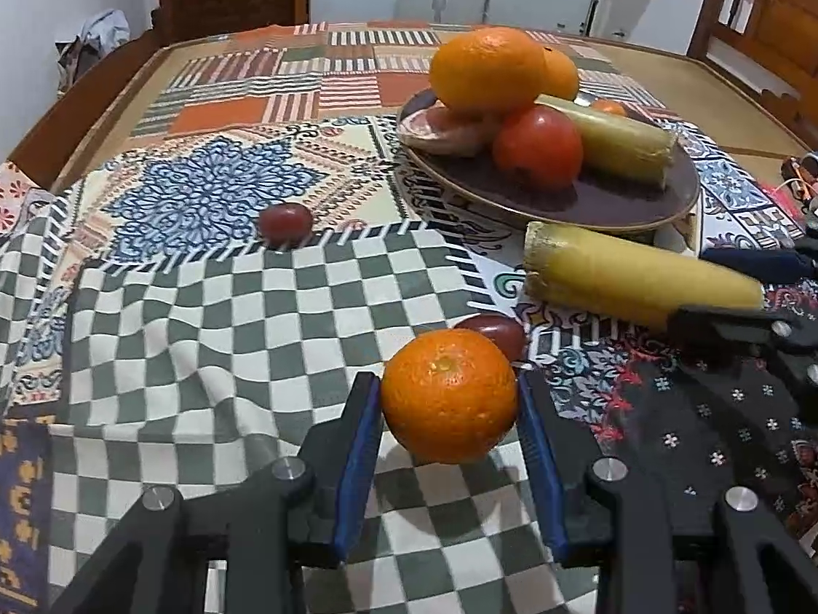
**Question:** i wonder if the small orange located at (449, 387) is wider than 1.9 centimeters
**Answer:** Yes

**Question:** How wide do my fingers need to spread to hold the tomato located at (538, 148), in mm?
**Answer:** About 46 millimeters

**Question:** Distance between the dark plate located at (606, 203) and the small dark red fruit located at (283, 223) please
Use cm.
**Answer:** About 17.4 centimeters

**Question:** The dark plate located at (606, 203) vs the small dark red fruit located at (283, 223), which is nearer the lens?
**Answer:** The small dark red fruit

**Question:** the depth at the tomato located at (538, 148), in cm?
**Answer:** About 21.5 centimeters

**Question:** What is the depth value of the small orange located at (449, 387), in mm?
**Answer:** About 104 millimeters

